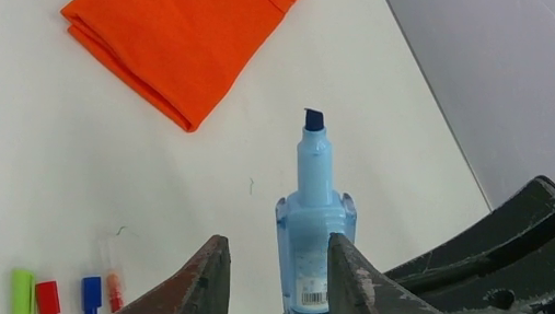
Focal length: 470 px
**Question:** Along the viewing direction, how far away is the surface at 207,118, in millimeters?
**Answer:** 467

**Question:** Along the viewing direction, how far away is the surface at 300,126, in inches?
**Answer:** 20.9

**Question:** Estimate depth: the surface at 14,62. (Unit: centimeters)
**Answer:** 38.6

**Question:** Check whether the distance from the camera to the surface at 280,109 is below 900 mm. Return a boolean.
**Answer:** True

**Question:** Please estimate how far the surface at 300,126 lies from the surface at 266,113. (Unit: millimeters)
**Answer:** 44

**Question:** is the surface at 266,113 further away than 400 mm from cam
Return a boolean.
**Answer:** True

